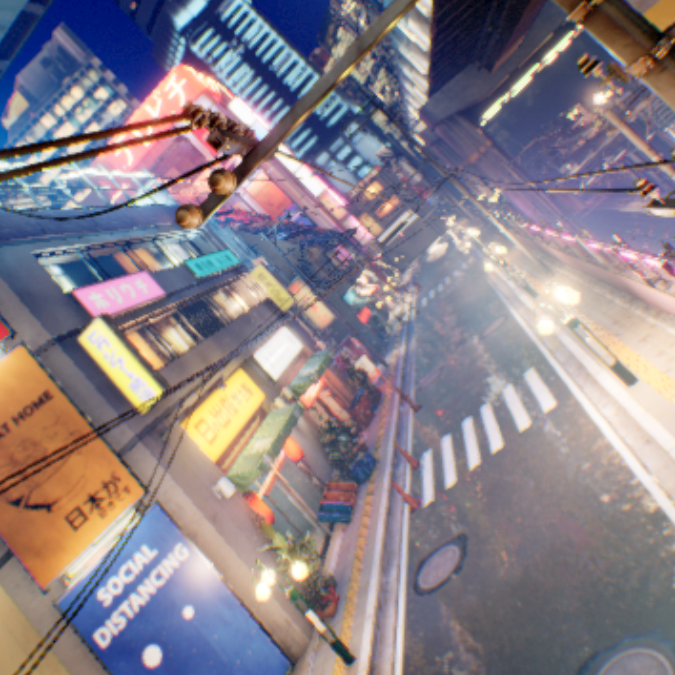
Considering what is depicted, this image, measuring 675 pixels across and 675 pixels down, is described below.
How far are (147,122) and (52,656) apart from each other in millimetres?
12854

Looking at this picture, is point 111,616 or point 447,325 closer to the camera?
point 111,616

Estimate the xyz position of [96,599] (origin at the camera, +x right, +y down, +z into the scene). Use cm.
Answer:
(-489, 513, 1260)

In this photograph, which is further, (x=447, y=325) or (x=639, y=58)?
(x=447, y=325)

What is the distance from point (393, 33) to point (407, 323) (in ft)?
64.8

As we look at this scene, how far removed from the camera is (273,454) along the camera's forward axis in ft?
55.9

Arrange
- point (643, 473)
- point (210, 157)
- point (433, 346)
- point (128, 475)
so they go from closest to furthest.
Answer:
point (643, 473), point (128, 475), point (433, 346), point (210, 157)

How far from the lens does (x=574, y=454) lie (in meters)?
12.9

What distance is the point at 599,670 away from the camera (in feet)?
28.1

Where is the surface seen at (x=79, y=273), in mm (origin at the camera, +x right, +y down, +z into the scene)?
(-7993, -1990, 17814)

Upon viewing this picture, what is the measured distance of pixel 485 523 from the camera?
43.9 feet

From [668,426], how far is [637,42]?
363 inches

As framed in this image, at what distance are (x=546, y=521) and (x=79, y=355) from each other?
33.8 feet

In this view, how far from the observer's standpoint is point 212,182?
3.16m

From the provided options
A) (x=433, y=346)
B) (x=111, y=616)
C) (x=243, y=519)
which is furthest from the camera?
(x=433, y=346)

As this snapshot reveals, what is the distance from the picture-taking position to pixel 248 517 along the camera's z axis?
15.5 metres

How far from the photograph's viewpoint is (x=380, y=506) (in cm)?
1784

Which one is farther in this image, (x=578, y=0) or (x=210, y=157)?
(x=210, y=157)

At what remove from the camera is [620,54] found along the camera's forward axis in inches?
119

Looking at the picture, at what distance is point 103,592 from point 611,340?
40.3 ft

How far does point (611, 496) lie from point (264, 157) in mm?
9620

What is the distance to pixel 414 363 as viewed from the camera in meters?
30.5

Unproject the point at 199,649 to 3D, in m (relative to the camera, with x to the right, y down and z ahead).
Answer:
(-2.91, 6.15, 13.21)
